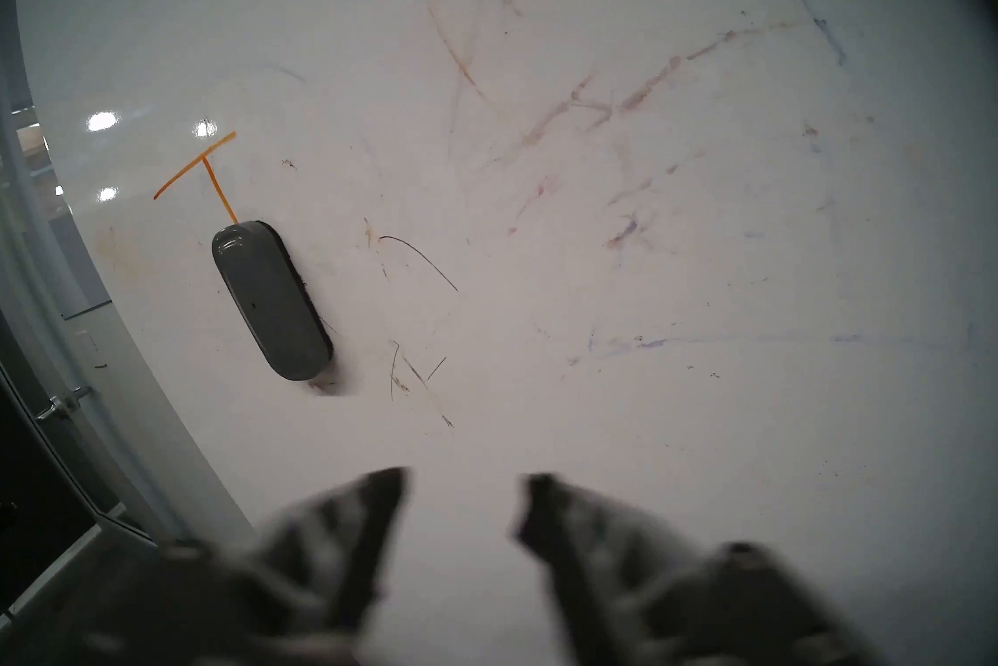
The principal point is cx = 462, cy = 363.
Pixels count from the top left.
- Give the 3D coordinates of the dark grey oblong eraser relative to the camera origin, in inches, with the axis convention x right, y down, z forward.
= (-5.5, -2.2, 11.5)
